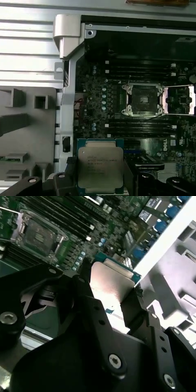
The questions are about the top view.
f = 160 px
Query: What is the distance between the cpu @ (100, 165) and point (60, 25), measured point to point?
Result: approx. 17.5 centimeters
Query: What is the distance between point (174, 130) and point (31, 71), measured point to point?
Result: approx. 35.2 centimeters
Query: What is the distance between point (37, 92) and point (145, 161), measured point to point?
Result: approx. 26.6 centimeters
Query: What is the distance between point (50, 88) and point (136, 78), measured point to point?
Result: approx. 19.7 centimeters
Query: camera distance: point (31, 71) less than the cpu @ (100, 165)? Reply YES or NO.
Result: NO
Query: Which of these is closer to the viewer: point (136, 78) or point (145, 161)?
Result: point (145, 161)
